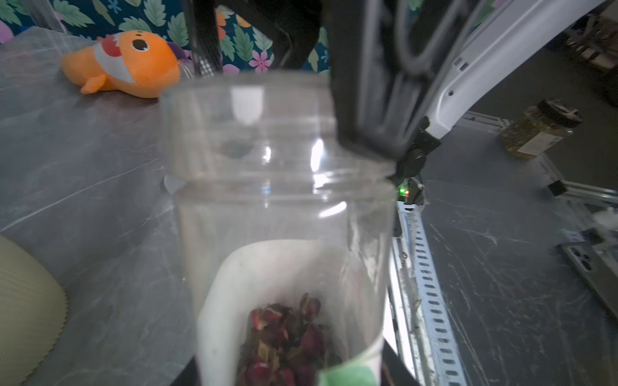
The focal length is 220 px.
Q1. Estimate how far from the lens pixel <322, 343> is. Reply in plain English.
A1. Pixel <322, 343> sits about 67 millimeters away.

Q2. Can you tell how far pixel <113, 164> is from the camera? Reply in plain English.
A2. Approximately 346 millimeters.

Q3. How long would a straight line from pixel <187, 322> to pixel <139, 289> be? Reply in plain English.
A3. I get 71 millimeters.

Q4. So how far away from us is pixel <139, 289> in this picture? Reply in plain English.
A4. 261 millimeters or so.

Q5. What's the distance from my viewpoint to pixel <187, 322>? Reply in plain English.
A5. Close to 253 millimeters.

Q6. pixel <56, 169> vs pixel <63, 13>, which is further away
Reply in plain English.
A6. pixel <63, 13>

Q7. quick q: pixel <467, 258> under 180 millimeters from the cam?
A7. No

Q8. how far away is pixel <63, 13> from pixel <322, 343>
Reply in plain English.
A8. That's roughly 837 millimeters.

